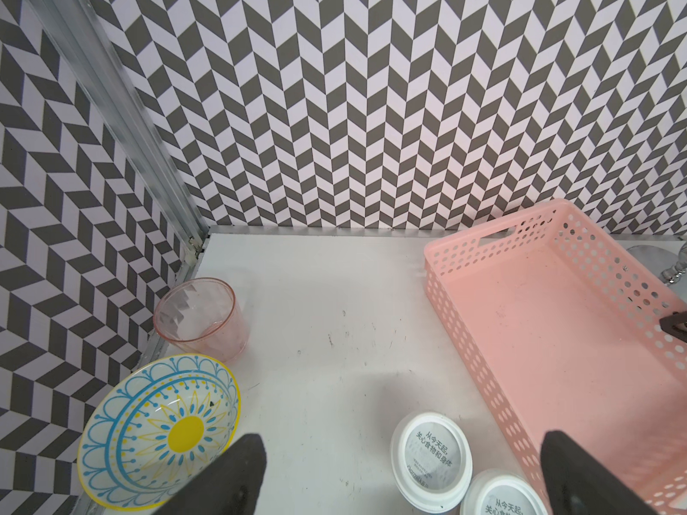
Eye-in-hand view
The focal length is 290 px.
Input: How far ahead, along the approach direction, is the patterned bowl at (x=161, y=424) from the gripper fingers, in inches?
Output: The patterned bowl at (x=161, y=424) is 5.1 in ahead.
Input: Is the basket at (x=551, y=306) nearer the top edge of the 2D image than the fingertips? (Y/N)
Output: Y.
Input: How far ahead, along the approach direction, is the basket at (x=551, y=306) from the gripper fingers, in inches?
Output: The basket at (x=551, y=306) is 11.8 in ahead.
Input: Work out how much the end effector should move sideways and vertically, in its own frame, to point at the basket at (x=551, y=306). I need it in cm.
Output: It's 25.2 cm right and 15.1 cm down.
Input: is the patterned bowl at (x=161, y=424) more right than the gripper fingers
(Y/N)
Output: N
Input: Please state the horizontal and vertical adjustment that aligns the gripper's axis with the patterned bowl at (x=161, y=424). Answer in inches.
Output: Shift 8.7 in left and 6.7 in down.
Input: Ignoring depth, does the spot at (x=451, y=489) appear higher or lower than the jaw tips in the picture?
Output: In the picture, the spot at (x=451, y=489) appears lower than the jaw tips.
